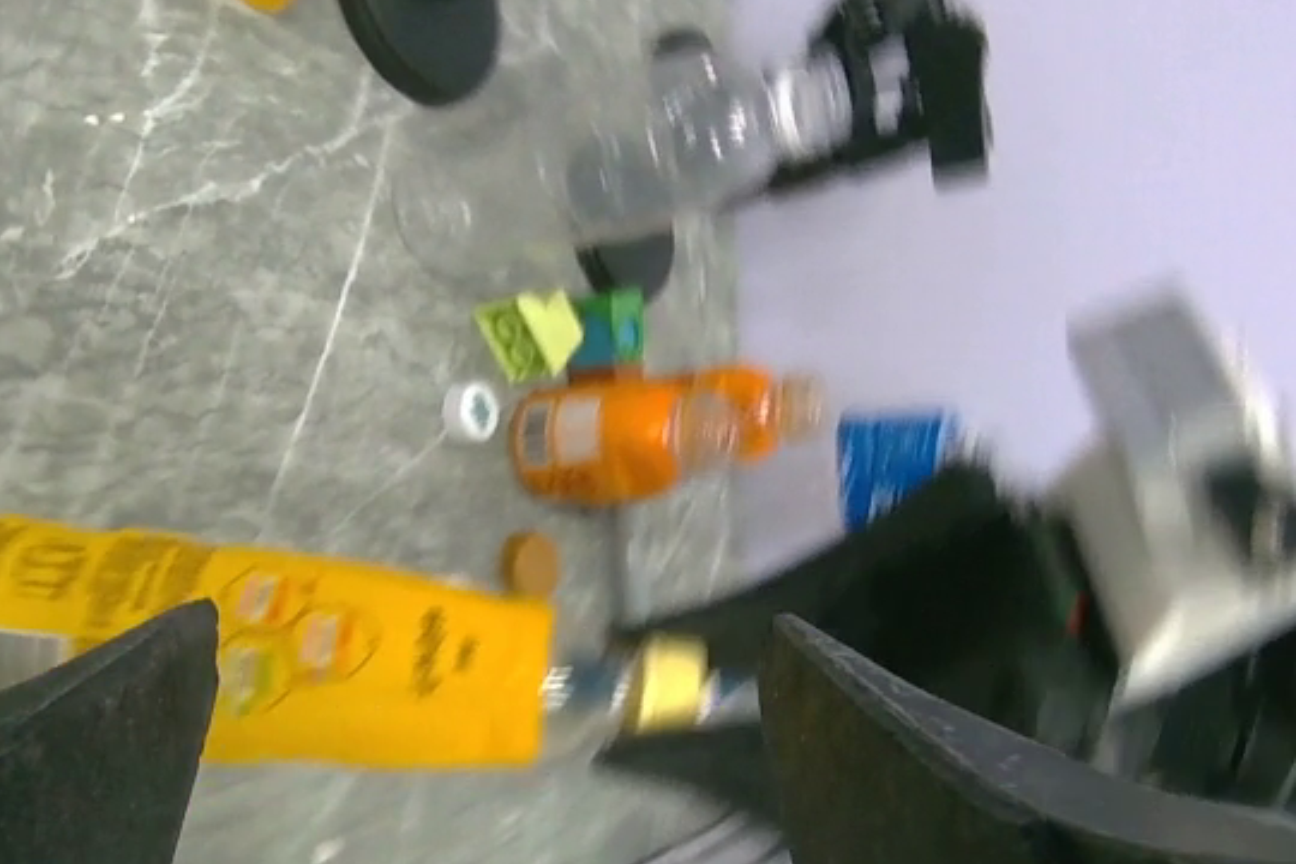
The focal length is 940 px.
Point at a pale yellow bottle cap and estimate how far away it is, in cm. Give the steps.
Pixel: (675, 663)
Opposite edges: (659, 729), (676, 637)
Span in the image = √((676 - 659)² + (729 - 637)²) = 94 px
Actual span ≈ 2.8 cm
Depth = focal length × actual span / span in the image = 940 × 2.8 / 94 = 28.0 cm
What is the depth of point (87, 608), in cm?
25.2
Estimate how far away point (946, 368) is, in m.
0.69
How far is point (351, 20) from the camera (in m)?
0.43
